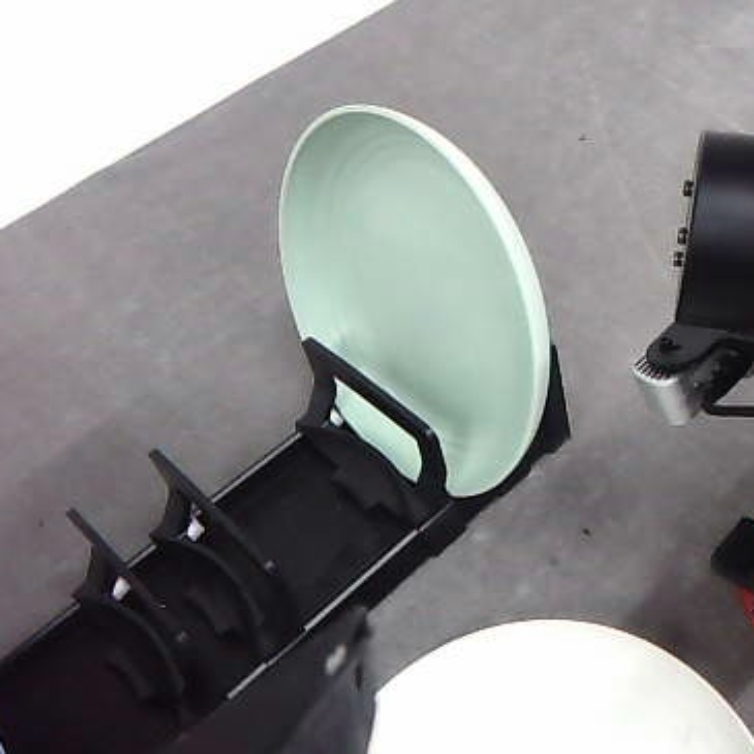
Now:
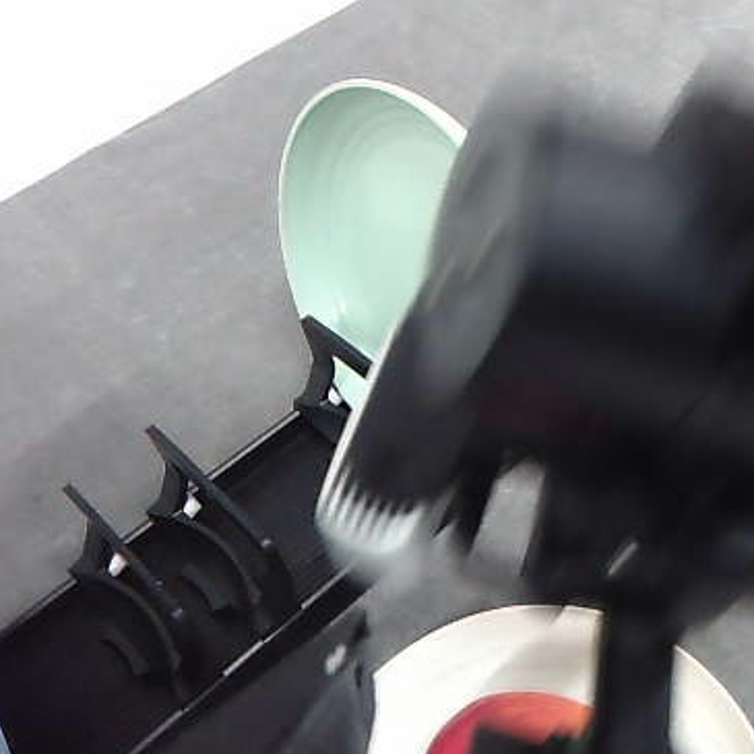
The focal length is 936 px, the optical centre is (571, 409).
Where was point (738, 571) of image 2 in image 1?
moved
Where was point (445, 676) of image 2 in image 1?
[448, 697]
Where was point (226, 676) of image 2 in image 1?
[229, 698]
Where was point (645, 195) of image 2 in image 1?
moved
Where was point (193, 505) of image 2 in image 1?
[196, 527]
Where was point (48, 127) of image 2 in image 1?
[50, 153]
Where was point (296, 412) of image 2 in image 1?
[298, 433]
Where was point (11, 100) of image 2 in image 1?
[13, 127]
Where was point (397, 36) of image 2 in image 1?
[396, 58]
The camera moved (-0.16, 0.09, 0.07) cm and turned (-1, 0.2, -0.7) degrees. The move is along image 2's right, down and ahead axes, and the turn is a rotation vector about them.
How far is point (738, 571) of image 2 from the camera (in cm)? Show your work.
Match in image 1: it moved, so can't triangulate
Depth ≈ 19.8 cm
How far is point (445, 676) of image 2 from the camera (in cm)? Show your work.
Match in image 1: (448, 697)
Lens distortion: small
Corrected for the turn = (448, 697) rotated by (1, -0.2, 0.7) degrees = (442, 678)
Parallax in x = 442 - 445 = -3 px, too small to triangulate
Depth ≈ 43.8 cm
